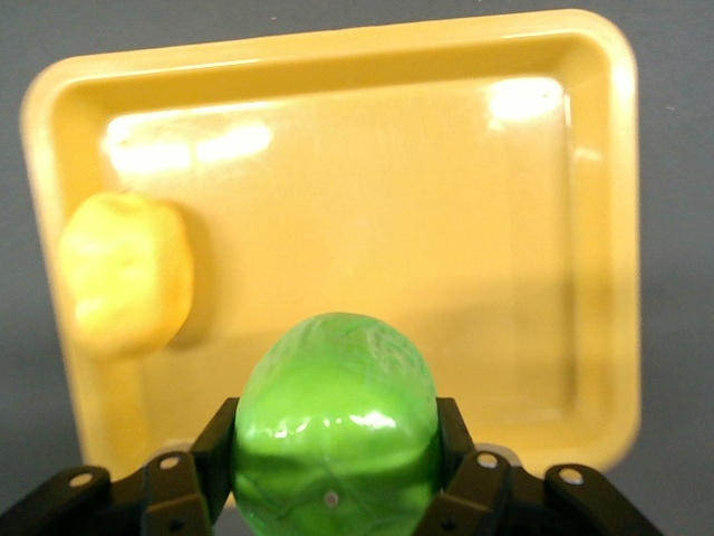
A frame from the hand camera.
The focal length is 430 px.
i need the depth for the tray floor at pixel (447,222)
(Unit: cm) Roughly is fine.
roughly 27cm
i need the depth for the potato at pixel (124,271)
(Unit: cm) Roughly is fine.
roughly 23cm
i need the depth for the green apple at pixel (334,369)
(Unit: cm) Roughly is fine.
roughly 13cm
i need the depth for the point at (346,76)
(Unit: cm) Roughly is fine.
roughly 25cm
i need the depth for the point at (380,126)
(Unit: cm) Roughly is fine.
roughly 27cm
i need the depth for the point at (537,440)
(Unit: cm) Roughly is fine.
roughly 27cm
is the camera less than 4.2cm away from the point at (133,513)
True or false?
false
